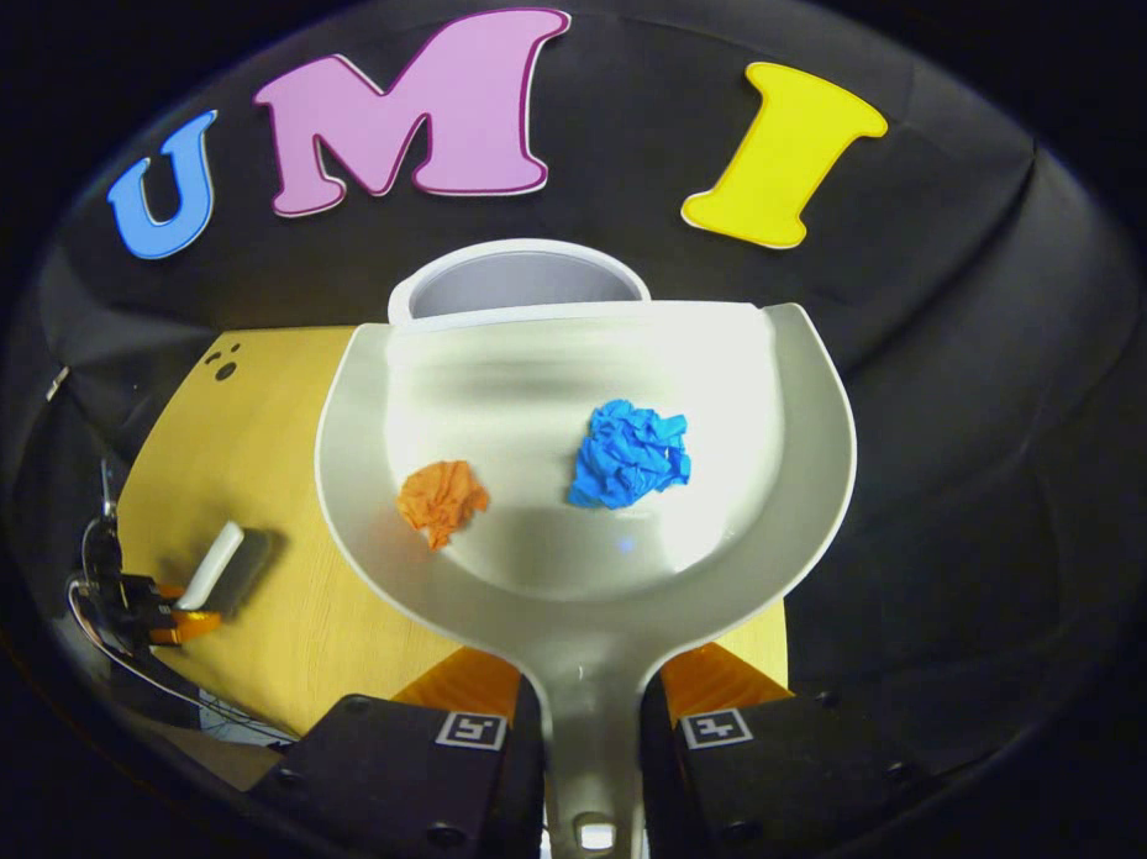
Prompt: Held up as a printed transparency and seen from its reverse side, which side of the pale grey plastic dustpan would the crumpled orange paper ball located at column 441, row 499 be on, right or left?
Response: right

Prompt: If the image were spun half a turn in its own plane, would the pale grey plastic dustpan lie to the left or right of the crumpled orange paper ball located at column 441, row 499?
Response: left

